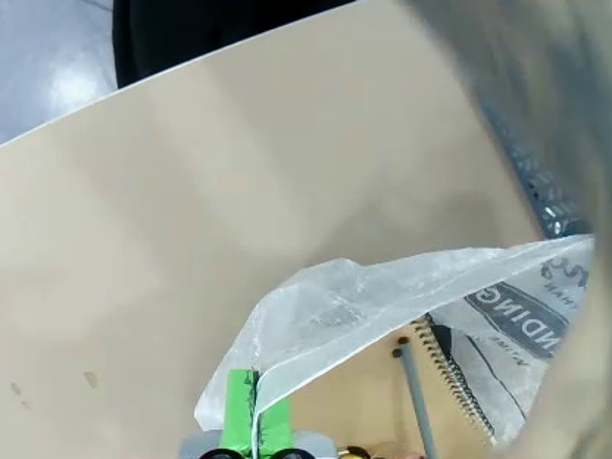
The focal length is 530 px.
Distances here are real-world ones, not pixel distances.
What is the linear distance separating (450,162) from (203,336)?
24.6 centimetres

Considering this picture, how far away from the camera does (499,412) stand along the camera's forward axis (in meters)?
0.37

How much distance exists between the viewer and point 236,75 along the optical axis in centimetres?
38.8

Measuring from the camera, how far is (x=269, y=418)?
0.413 feet

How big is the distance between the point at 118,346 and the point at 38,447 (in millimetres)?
99

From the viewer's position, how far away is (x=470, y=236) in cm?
44.2

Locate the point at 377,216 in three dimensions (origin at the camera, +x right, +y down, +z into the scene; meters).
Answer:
(0.056, -0.010, 0.416)

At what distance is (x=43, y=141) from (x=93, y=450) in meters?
0.23

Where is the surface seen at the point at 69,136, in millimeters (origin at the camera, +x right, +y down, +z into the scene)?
(-168, -69, 354)

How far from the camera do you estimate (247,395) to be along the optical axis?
0.432ft

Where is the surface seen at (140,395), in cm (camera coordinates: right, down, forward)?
(-11.9, 12.0, 36.0)

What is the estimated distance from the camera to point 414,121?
0.43m

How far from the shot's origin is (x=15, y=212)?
0.34 m

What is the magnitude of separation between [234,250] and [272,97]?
0.12 metres

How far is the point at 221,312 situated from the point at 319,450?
0.27 meters

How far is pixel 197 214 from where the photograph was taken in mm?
377

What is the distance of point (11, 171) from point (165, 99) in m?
0.12

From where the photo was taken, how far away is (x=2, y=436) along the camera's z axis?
321 mm
